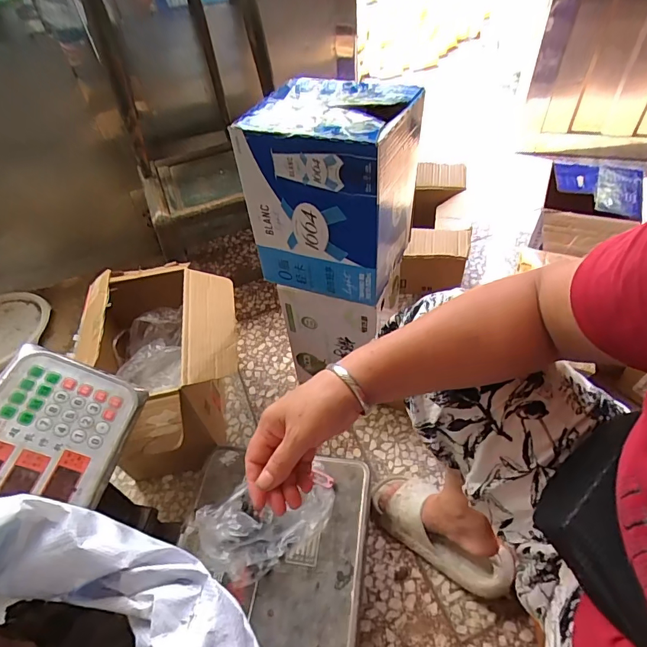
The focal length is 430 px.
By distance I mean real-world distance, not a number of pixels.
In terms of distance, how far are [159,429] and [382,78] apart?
192.8 centimetres

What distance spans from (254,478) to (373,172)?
38.0 cm

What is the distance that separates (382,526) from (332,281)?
0.437 m

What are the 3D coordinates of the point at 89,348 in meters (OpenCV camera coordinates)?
(-0.369, 0.040, 0.684)

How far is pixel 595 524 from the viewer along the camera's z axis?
33.6 centimetres

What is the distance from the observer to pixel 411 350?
0.380 metres

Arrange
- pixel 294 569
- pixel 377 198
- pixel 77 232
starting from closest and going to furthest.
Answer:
1. pixel 377 198
2. pixel 294 569
3. pixel 77 232

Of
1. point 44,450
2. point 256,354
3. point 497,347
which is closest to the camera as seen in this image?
point 497,347

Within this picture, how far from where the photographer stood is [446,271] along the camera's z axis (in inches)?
45.89

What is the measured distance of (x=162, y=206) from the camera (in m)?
0.920

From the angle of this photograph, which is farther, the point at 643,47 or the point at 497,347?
the point at 643,47

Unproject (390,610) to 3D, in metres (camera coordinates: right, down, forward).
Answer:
(0.107, 0.458, 0.693)

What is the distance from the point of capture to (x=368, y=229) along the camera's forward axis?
0.605 m

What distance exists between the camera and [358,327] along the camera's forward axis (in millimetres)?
760

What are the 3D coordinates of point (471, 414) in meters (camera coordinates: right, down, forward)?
(0.151, 0.093, 0.445)

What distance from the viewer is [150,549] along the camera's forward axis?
14.95 inches

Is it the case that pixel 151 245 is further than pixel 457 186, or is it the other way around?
pixel 151 245

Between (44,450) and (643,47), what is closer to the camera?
(44,450)

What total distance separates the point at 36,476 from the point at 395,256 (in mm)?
579

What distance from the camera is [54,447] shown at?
0.484 metres

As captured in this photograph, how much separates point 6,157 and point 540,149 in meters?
1.670

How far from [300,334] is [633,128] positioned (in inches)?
57.83

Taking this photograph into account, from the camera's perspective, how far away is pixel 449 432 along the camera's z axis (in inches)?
18.38
